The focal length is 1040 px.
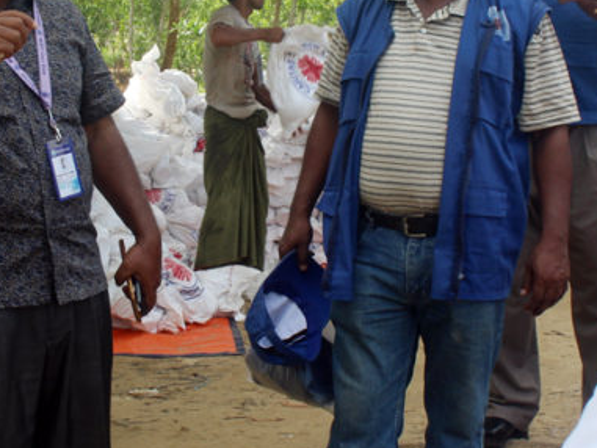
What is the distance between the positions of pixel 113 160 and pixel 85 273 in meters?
0.32

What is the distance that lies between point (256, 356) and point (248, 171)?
3.01 meters

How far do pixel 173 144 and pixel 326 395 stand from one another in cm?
356

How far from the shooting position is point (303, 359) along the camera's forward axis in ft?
9.26

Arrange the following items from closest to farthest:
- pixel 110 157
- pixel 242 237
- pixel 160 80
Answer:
1. pixel 110 157
2. pixel 242 237
3. pixel 160 80

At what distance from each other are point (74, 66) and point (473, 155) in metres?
0.97

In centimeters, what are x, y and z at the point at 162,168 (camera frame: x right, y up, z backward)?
(-81, 33, -614)

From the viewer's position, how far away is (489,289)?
2.53m

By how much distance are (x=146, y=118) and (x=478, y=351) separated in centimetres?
449

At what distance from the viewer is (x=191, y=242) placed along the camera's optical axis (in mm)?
6113

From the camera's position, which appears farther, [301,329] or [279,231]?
[279,231]

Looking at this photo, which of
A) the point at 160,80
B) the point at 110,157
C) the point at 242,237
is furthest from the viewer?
the point at 160,80

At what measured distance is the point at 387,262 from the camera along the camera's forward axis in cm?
260

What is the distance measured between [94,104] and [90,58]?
0.11 meters

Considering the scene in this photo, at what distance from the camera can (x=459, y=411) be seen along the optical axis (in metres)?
2.67

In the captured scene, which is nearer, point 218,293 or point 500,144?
point 500,144

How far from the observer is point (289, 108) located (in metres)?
6.02

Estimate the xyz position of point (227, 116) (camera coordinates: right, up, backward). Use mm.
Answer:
(-395, 600, -5790)

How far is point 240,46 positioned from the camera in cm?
574

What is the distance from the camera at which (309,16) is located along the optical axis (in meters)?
19.3

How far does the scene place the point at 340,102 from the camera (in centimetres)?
279

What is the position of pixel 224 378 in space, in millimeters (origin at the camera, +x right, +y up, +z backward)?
(-340, -704, -4819)
